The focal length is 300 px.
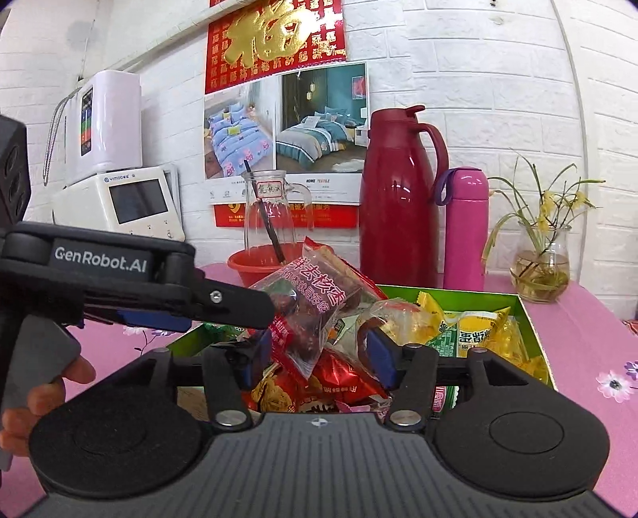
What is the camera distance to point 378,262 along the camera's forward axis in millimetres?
470

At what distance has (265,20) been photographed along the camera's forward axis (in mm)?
515

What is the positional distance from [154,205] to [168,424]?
749mm

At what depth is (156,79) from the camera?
2.197 ft

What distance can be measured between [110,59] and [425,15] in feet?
3.50

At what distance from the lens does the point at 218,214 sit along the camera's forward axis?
692 mm

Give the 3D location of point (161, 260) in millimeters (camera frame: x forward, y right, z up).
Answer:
(80, -48, 0)

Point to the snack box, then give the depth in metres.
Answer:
[531, 329], 0.192 metres

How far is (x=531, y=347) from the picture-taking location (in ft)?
0.60

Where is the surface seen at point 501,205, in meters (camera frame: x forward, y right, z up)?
(0.465, 0.329, 0.100)

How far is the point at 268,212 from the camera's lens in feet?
1.64

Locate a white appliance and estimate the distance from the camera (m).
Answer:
[119,200], 0.568 m

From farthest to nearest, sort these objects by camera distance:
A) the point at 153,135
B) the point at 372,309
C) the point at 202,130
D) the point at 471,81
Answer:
the point at 153,135
the point at 202,130
the point at 471,81
the point at 372,309

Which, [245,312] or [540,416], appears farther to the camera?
[245,312]

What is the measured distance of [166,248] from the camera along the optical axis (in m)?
0.08

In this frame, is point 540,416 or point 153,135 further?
point 153,135

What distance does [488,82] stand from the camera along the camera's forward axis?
16.30 inches

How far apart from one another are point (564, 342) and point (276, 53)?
726 mm

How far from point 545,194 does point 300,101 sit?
470mm
